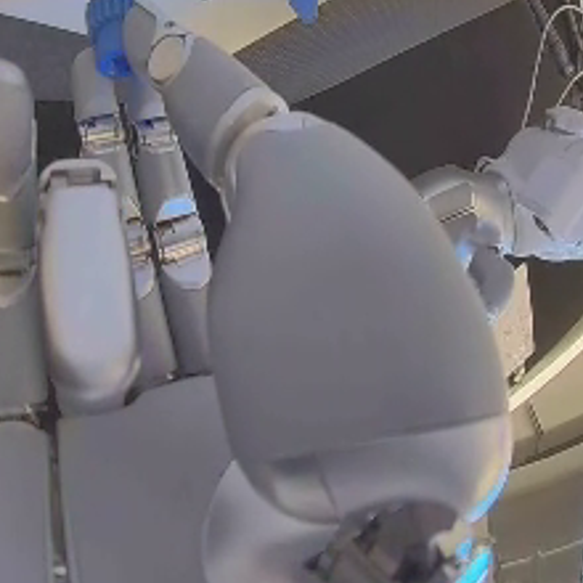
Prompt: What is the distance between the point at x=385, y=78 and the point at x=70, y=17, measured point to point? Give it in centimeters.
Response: Looks like 64.8 cm.

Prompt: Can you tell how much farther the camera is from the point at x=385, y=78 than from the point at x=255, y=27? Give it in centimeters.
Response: The point at x=385, y=78 is 39.8 cm farther back.

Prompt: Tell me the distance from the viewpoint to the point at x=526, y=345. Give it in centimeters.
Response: It's about 122.3 cm away.

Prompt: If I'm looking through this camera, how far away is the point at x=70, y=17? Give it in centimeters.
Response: Estimated at 13.7 cm.

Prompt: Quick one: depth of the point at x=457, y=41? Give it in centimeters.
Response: Close to 60.3 cm.

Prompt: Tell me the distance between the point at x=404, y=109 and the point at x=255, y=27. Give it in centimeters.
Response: Just about 51.0 cm.

